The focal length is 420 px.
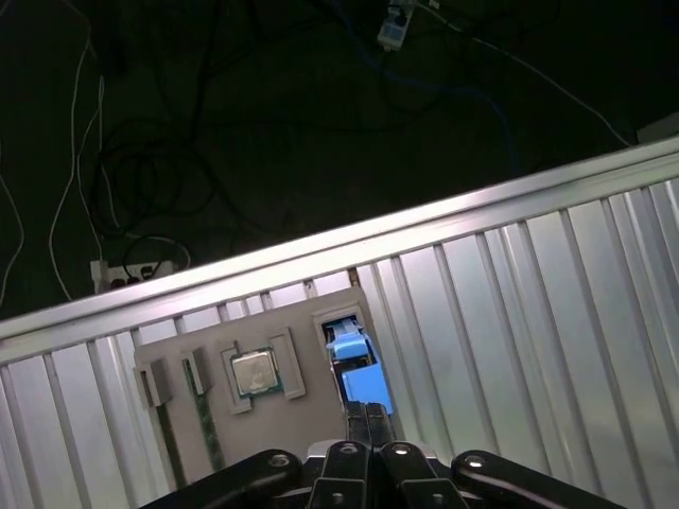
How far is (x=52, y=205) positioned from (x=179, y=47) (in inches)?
23.36

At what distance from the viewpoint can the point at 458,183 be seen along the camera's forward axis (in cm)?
121.5

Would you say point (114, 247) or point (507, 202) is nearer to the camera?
point (507, 202)

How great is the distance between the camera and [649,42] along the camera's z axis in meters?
1.240

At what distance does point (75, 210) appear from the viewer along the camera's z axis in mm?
1212

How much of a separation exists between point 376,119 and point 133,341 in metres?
1.016

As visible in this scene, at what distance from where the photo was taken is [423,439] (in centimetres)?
36.9

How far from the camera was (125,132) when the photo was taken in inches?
47.82

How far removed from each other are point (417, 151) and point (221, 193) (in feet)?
1.904

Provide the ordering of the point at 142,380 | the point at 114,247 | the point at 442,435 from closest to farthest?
1. the point at 142,380
2. the point at 442,435
3. the point at 114,247

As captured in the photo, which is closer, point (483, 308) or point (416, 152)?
point (483, 308)

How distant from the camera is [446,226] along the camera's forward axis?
0.376 metres

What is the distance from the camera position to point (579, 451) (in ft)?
1.219

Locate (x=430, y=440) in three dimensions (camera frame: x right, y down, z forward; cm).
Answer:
(8.0, 16.0, 37.0)

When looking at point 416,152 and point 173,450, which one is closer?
point 173,450

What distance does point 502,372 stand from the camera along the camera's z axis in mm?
372

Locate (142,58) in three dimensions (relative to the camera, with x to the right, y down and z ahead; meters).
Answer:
(-0.576, -0.589, 1.215)

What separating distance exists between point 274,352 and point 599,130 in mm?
1291

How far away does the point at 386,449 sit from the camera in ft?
0.370

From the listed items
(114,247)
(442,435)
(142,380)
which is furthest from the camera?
(114,247)

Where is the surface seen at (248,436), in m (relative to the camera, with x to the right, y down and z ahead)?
(-0.078, 0.152, 0.359)

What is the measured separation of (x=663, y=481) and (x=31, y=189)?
1.518m

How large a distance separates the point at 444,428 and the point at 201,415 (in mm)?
208
